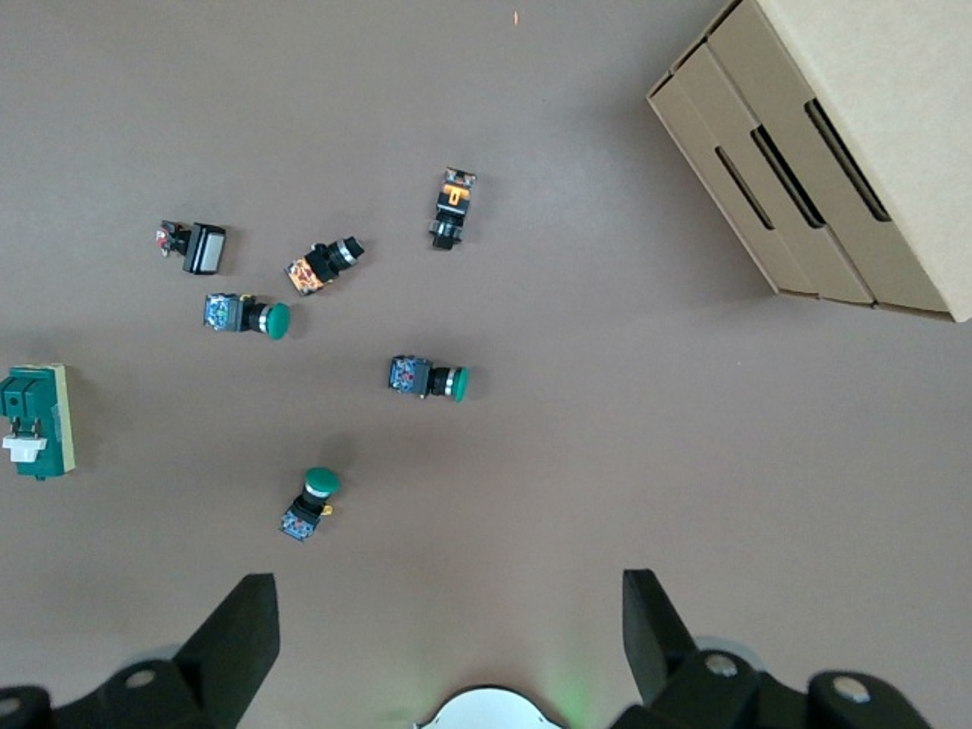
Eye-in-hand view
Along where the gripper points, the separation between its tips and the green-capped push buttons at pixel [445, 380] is 0.445 m.
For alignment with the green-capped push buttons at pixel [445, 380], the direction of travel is left.
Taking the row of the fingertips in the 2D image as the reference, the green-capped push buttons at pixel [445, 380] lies above it.
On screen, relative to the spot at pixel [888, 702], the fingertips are higher.
